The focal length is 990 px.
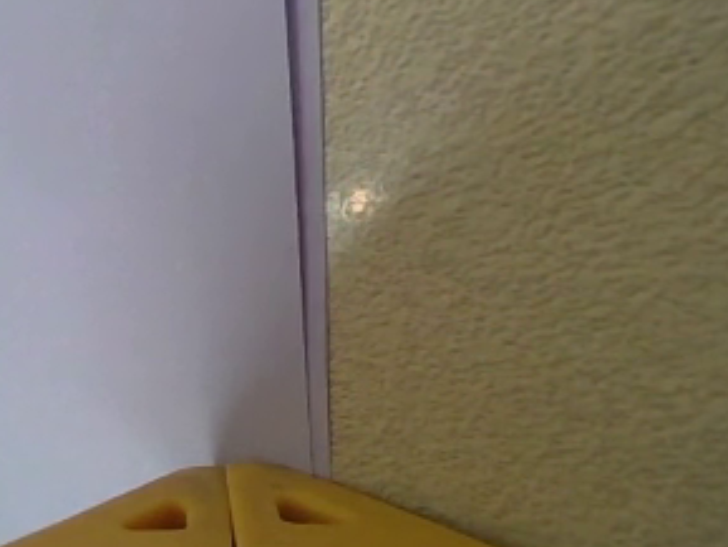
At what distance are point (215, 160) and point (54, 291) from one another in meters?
0.03

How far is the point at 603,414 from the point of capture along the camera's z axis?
0.07m

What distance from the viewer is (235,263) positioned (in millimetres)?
78

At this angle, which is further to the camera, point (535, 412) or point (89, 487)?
point (89, 487)

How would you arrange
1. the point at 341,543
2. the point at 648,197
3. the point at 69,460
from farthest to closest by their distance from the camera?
the point at 69,460 → the point at 341,543 → the point at 648,197

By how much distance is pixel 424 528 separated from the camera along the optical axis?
0.265 feet

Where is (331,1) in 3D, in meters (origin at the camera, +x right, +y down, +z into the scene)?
(-0.002, -0.017, 0.062)

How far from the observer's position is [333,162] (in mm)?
68

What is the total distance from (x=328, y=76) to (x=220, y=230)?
18mm

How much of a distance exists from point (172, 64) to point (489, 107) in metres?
0.03

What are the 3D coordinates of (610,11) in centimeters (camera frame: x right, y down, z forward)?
(1.3, -1.4, 5.3)

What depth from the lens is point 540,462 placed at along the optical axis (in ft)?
0.24

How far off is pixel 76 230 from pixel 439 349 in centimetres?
3.6

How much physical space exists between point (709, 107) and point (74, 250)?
5.7cm

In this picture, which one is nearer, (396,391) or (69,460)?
(396,391)

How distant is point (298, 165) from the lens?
0.229 feet

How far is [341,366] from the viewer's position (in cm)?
7.8

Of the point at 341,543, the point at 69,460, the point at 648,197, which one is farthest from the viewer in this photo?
the point at 69,460

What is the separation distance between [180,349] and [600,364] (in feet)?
0.12

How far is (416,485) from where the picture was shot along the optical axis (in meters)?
0.08

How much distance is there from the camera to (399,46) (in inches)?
2.39

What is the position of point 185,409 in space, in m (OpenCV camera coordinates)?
(-0.016, 0.012, 0.091)

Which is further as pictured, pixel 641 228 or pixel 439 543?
pixel 439 543
